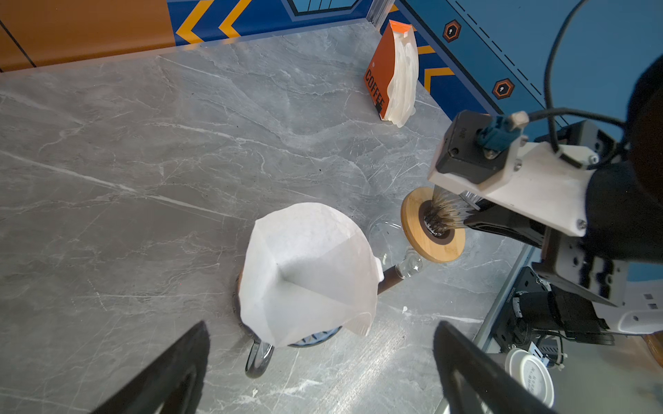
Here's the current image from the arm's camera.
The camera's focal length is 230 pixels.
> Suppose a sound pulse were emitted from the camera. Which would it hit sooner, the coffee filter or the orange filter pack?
the coffee filter
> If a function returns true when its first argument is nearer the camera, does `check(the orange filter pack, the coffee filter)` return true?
no
